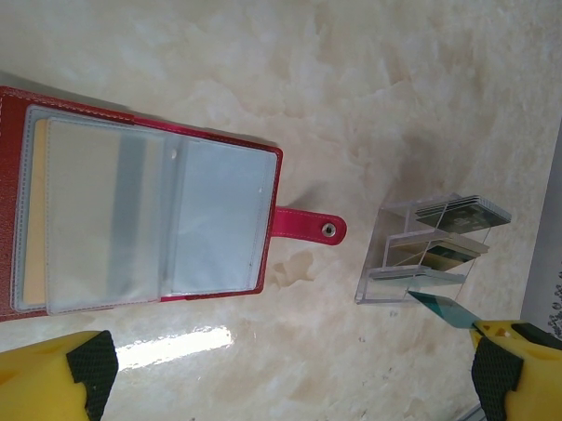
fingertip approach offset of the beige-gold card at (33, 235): 76 millimeters
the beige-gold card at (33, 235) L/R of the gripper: Left
